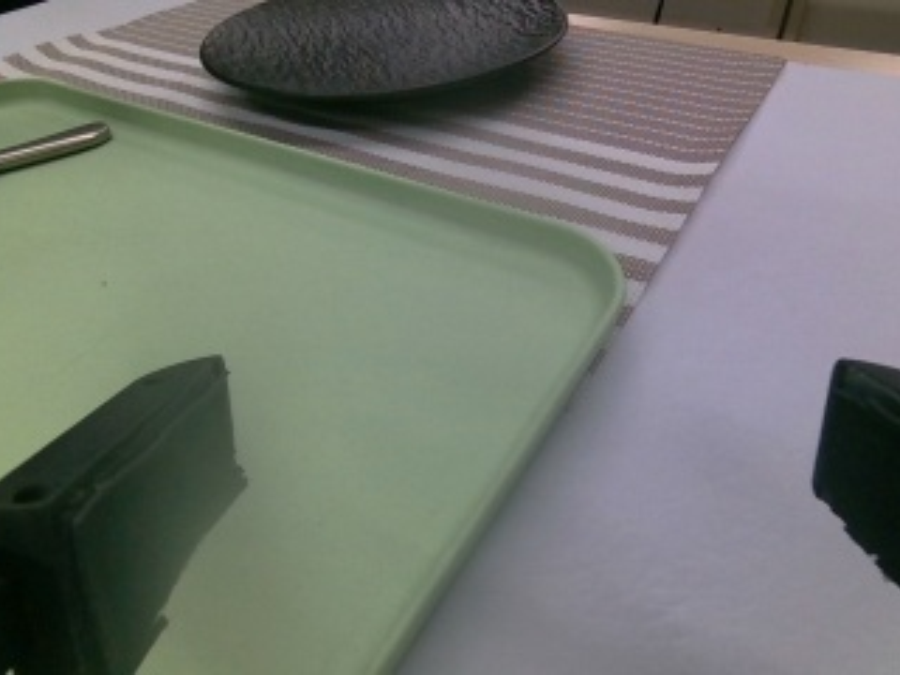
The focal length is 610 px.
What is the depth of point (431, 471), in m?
0.152
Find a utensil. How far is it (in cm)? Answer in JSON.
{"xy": [29, 147], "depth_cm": 27.8}
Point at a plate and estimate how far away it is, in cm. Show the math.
Location: (383, 43)
Edges: (201, 50), (544, 50)
Apparent span = 544 − 201 = 343 px
Actual span ≈ 18.7 cm
Depth = focal length × actual span ÷ apparent span = 610 × 18.7 ÷ 343 = 33.3 cm
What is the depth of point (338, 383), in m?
0.174
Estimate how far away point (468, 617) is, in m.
0.127
